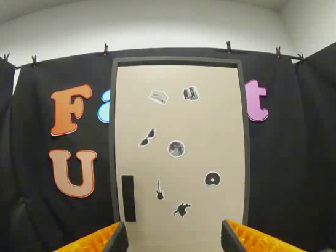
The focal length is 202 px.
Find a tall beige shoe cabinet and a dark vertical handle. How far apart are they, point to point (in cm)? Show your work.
Tall beige shoe cabinet: pixel (180, 170), depth ≈ 38.2 cm
Dark vertical handle: pixel (127, 198), depth ≈ 36.5 cm
Difference across the image ≈ 11.8 cm
Depth difference = 38.2 - 36.5 = 1.7 cm
Distance = √(difference across the image² + depth difference²) = √(11.8² + 1.7²) = 11.9 cm
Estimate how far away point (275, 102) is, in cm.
100.6
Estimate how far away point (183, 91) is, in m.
0.40
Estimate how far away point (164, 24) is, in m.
1.24
